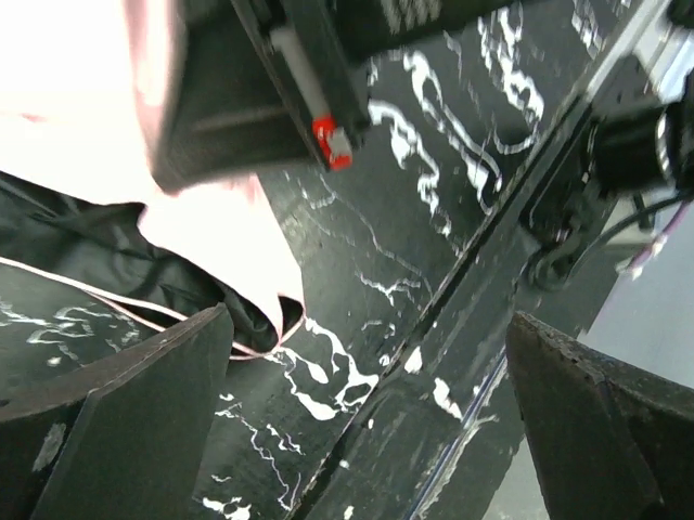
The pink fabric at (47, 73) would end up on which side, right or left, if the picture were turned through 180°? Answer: Right
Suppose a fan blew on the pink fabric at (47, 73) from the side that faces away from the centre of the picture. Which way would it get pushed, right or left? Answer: Right
